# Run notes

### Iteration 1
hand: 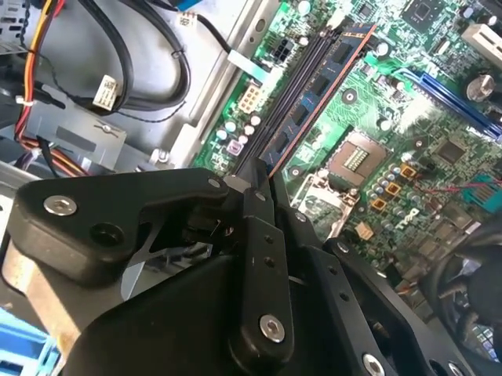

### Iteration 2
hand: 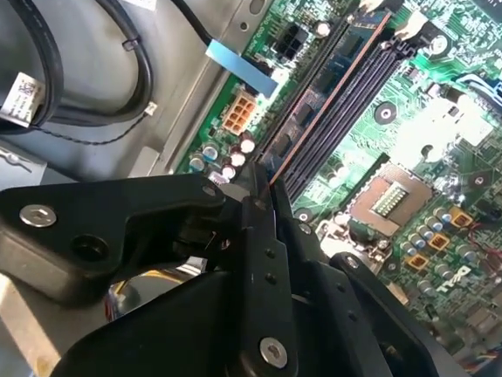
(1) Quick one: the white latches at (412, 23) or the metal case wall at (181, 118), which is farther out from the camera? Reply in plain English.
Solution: Out of the metal case wall at (181, 118) and the white latches at (412, 23), the one further from the camera is the metal case wall.
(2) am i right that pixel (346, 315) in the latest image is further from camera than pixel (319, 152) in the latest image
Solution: nope
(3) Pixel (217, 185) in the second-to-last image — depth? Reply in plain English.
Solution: The distance from the camera to pixel (217, 185) in the second-to-last image is 11.3 cm.
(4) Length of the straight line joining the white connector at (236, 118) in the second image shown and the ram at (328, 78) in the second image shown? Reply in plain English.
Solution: distance from the white connector at (236, 118) in the second image shown to the ram at (328, 78) in the second image shown is roughly 4.9 cm
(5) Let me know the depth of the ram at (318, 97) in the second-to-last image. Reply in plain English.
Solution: The camera is separated from the ram at (318, 97) in the second-to-last image by 15.5 cm.
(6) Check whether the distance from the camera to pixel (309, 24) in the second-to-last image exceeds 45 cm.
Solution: nope
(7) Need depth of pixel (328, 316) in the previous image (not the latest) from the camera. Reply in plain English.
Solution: The range from the camera to pixel (328, 316) in the previous image (not the latest) is 7.3 cm.
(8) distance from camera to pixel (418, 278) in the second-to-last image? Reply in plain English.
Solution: The camera depth at pixel (418, 278) in the second-to-last image is 28.2 cm.
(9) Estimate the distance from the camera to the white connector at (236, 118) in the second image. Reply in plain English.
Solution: The z-distance from the camera to the white connector at (236, 118) in the second image is 17.3 cm.
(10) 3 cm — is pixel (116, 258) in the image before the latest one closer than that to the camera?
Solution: nope
